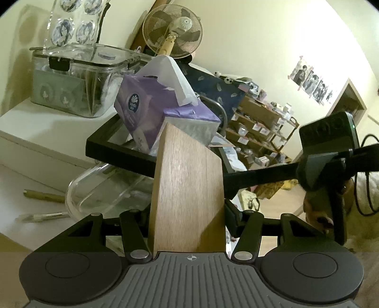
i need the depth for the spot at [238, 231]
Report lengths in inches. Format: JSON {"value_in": 3.9}
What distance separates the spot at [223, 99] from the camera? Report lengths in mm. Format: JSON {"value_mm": 1322}
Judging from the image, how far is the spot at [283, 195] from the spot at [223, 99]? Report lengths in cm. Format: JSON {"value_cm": 144.8}
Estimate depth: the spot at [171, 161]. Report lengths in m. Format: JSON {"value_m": 0.113}
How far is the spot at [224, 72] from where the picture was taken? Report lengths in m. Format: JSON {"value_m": 1.373}
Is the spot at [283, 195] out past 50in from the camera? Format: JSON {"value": true}
